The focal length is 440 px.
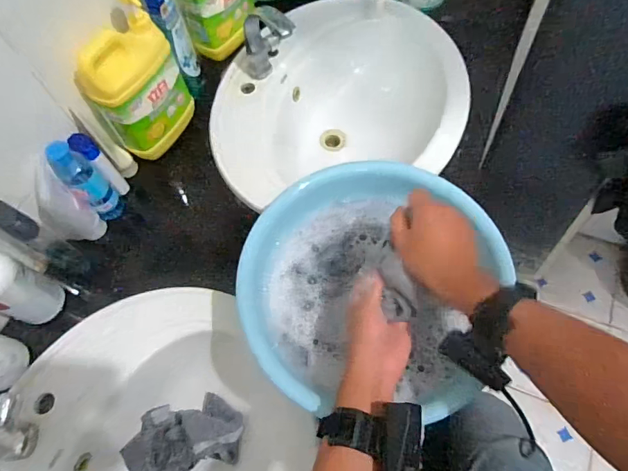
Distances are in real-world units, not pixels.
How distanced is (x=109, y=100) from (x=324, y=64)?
44.5cm

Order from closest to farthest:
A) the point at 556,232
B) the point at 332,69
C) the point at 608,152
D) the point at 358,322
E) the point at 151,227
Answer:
1. the point at 358,322
2. the point at 151,227
3. the point at 332,69
4. the point at 608,152
5. the point at 556,232

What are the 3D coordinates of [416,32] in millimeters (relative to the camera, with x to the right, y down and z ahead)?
(198, -392, 842)

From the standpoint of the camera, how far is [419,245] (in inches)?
18.41

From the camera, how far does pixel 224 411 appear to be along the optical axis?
680mm

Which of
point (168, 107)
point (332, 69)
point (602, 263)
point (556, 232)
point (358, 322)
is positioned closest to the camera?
point (358, 322)

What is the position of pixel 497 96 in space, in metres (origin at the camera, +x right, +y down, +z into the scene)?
(0.402, -0.304, 0.951)

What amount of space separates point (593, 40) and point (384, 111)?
45.9 cm

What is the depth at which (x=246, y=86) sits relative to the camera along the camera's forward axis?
32.77 inches

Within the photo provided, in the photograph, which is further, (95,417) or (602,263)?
(602,263)

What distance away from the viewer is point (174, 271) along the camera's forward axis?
852 millimetres

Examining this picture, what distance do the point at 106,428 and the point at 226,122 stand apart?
528 millimetres

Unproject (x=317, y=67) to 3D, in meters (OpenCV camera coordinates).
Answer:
(0.007, -0.348, 0.904)

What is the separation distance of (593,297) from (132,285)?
1.378 meters

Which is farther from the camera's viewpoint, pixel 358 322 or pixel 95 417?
pixel 95 417

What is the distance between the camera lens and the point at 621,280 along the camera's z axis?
1.381m

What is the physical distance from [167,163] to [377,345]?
1.802 feet

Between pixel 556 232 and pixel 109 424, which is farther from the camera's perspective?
pixel 556 232

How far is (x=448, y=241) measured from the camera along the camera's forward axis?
0.469m

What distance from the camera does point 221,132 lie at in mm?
779

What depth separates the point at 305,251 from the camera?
0.615 meters

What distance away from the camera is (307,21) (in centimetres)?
86.6

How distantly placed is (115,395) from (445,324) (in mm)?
485
